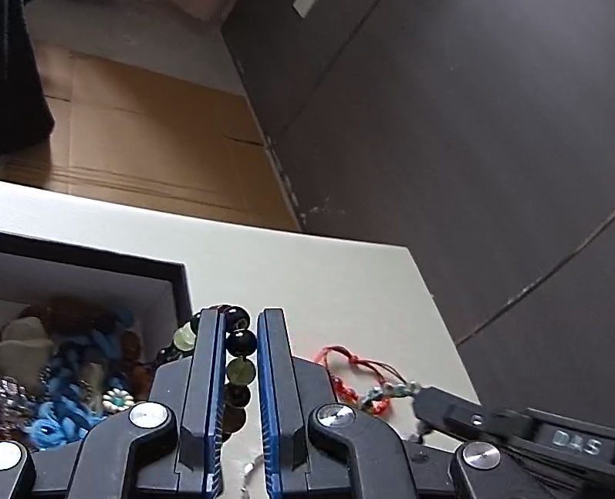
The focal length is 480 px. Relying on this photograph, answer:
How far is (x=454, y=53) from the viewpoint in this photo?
0.839 m

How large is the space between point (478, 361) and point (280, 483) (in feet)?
2.495

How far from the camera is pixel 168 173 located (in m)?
1.013

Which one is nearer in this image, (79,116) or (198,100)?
(79,116)

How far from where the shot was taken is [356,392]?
0.323 metres

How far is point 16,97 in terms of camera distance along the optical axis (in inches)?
25.40

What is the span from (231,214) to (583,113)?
2.452 feet

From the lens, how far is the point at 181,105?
1198 millimetres

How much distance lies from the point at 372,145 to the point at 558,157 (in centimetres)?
42.7

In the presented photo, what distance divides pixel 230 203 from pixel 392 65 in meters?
0.481

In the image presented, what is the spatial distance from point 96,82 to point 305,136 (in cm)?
55.4

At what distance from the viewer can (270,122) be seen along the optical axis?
130.7 cm

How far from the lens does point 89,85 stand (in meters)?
1.032

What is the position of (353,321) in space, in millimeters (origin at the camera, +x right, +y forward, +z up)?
(36, 366, -56)

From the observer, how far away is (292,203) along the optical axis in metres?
1.199

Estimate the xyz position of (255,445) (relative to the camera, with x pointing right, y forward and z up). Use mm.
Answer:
(-27, 254, -112)

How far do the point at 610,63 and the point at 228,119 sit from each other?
3.260 feet

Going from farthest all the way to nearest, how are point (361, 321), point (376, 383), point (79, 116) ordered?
point (79, 116)
point (361, 321)
point (376, 383)

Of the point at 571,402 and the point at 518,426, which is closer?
the point at 518,426

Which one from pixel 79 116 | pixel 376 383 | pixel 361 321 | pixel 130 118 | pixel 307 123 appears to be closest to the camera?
pixel 376 383

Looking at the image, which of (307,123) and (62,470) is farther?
(307,123)

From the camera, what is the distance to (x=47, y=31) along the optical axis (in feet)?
3.478

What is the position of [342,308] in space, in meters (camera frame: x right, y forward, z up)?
(0.028, 0.368, -0.046)
